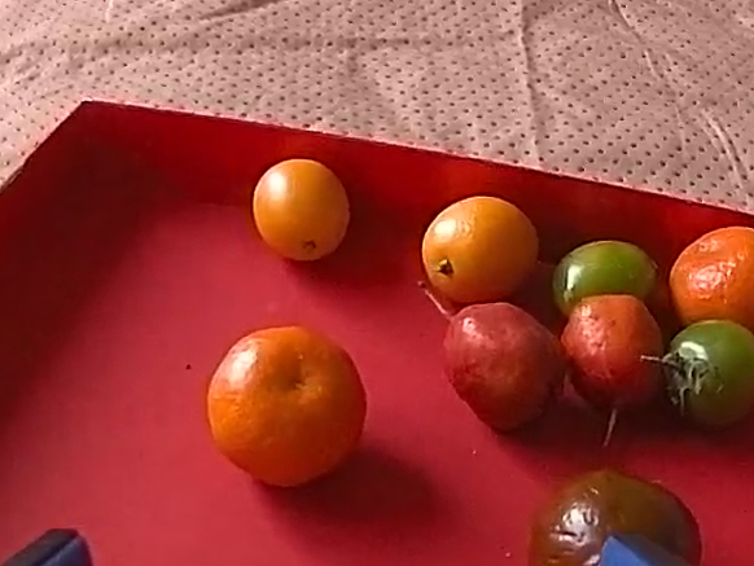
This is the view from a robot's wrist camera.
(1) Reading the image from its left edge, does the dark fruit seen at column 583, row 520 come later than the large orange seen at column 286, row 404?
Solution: yes
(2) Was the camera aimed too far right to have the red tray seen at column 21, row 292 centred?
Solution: yes
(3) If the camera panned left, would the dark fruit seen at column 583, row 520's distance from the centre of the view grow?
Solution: yes
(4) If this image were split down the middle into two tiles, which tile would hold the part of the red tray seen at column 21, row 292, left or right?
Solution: left
